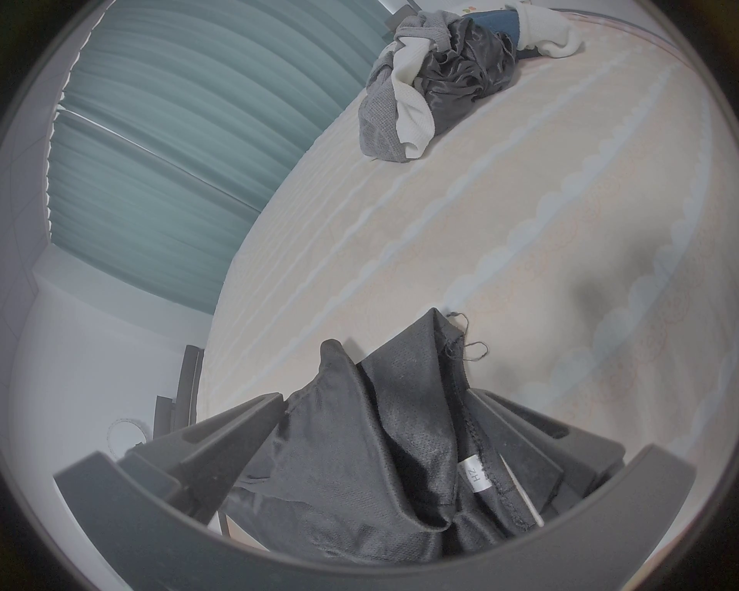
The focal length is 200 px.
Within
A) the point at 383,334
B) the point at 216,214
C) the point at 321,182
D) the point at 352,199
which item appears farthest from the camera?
the point at 216,214

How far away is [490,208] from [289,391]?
27.6 centimetres

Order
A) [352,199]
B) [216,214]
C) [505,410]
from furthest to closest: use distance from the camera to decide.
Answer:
1. [216,214]
2. [352,199]
3. [505,410]

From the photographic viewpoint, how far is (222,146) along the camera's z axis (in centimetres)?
99.5

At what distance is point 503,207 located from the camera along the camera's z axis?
0.120 m

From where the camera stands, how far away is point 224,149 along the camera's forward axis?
1016 millimetres

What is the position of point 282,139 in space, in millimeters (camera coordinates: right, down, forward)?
(-607, -1094, 1107)

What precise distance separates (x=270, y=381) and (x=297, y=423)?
0.100 metres

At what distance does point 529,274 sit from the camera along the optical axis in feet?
0.320

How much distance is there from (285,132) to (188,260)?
1.538m

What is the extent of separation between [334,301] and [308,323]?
0.168 feet

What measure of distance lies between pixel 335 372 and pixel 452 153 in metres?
0.243

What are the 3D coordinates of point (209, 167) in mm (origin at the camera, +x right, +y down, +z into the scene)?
(-1175, -948, 1060)

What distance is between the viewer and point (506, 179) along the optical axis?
0.404 ft

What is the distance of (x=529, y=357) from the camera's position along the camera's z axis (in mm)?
85

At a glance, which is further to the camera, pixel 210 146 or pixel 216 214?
pixel 216 214

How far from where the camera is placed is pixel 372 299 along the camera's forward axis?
177 mm

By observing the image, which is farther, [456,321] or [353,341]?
[353,341]

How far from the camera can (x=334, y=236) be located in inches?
10.53

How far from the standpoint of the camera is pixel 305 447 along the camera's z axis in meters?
0.164

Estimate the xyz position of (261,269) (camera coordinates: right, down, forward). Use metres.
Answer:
(-0.290, -0.070, 0.498)

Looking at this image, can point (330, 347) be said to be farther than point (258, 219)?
No

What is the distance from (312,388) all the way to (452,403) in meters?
0.138
